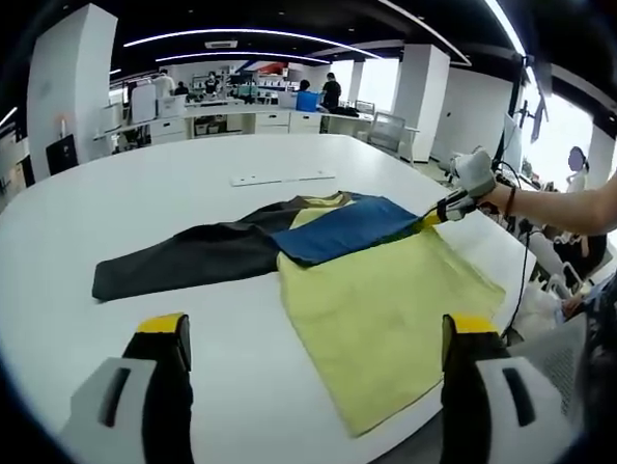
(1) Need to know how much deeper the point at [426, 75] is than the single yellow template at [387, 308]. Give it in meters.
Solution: It's 2.656 m deeper.
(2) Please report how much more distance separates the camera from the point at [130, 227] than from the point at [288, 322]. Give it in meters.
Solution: 0.096 m more distance.
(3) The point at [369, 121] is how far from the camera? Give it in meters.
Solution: Roughly 2.774 m.
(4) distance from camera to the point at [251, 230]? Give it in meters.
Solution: Somewhere near 0.360 m.
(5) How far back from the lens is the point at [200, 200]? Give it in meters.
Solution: About 0.447 m from the camera.
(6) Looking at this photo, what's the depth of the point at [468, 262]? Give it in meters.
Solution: Approximately 0.360 m.
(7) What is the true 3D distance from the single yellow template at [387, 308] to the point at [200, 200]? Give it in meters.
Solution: approx 0.427 m
